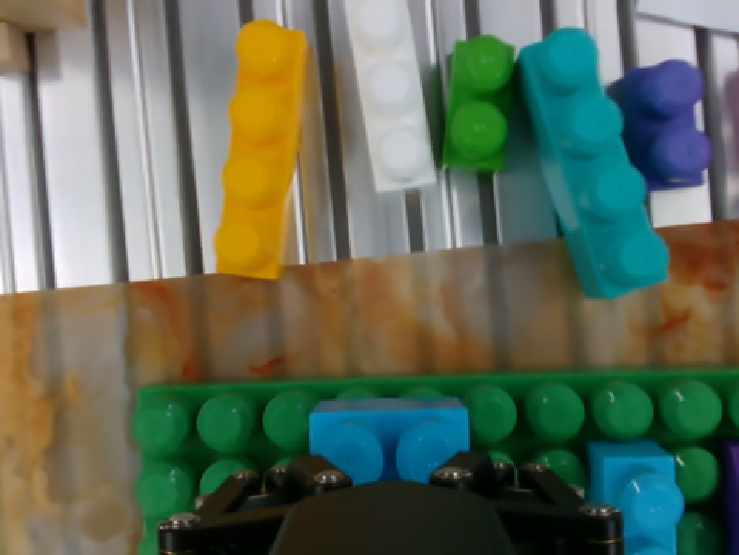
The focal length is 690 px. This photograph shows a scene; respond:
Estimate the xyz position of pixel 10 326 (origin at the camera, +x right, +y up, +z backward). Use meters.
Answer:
(-0.195, -0.026, -0.387)

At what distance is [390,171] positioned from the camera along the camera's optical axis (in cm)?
34.0

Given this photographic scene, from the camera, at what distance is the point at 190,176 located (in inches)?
15.07

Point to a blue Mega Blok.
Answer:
[388,437]

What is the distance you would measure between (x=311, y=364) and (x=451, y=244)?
0.100m

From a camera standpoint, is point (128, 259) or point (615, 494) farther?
point (128, 259)

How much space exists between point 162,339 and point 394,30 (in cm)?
20.2

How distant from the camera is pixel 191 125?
38.3cm

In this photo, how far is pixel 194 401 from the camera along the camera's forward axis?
35.7cm

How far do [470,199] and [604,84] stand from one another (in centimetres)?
9.4

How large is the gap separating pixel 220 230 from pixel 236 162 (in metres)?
0.034

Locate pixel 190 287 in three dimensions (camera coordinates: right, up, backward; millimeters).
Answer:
(-97, -5, -381)

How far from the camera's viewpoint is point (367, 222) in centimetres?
37.7

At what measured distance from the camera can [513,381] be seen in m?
0.350

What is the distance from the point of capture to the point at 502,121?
33.6 centimetres

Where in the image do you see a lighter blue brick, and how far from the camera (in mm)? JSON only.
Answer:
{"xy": [631, 486], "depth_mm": 293}

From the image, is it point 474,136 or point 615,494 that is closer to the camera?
point 615,494

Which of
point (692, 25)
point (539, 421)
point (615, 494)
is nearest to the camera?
point (615, 494)

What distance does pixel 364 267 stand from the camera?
37.6 centimetres
